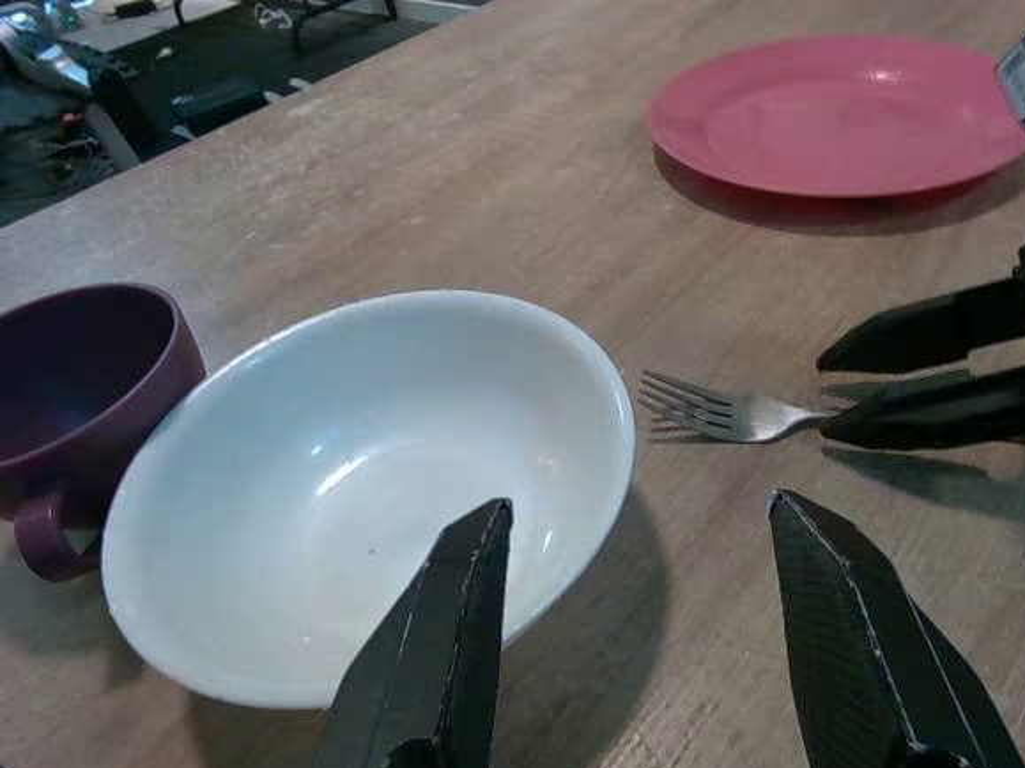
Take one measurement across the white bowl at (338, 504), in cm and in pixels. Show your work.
Physical size ≈ 15.3 cm
Opposite edges: (104, 588), (628, 401)
Size in pixels = √((628 - 104)² + (588 - 401)²) = 556 px
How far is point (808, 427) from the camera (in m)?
0.263
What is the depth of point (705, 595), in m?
0.221
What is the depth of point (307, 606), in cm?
22.7
